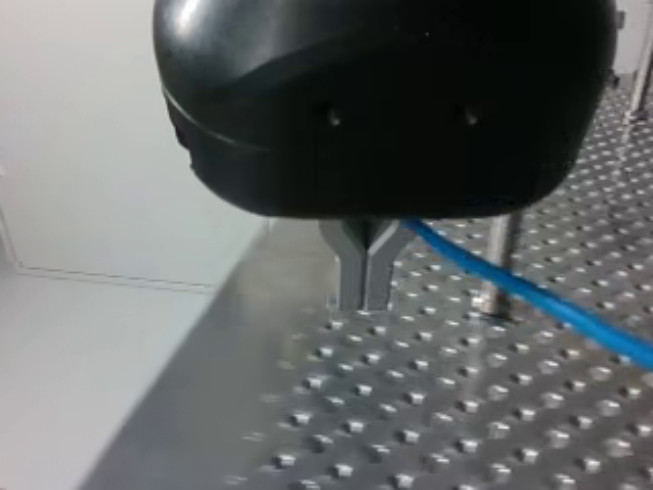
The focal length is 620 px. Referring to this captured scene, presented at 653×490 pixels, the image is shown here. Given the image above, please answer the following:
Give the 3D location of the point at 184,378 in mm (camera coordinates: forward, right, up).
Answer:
(247, -57, -54)

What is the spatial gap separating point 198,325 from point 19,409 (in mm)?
1090

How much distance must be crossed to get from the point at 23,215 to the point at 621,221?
4.860 feet

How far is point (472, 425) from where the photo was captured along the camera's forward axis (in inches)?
8.79

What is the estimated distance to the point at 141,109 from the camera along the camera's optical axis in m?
1.30

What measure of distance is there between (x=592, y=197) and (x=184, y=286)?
124.0cm

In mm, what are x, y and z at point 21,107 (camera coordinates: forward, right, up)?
(1374, -673, 304)

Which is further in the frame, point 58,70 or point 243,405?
point 58,70

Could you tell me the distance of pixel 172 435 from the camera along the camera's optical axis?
8.66 inches

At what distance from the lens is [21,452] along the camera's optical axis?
109.6cm

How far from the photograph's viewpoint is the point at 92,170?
4.640 feet

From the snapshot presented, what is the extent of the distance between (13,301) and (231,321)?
1.42m

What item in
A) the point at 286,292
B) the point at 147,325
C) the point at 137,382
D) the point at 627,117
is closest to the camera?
the point at 286,292

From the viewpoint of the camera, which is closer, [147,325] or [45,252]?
[147,325]

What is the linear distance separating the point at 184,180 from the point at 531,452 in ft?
4.05

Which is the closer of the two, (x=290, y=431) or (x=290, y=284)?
(x=290, y=431)

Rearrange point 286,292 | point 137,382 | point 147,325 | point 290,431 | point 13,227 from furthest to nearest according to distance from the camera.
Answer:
1. point 13,227
2. point 147,325
3. point 137,382
4. point 286,292
5. point 290,431

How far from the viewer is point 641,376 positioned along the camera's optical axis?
0.25 meters

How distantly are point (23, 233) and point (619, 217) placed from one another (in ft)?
4.95

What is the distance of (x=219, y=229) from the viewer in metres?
1.41

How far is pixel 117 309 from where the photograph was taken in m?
1.47

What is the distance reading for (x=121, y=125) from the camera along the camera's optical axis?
1334 mm

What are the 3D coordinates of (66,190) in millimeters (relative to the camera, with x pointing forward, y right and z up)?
(1461, -613, 127)
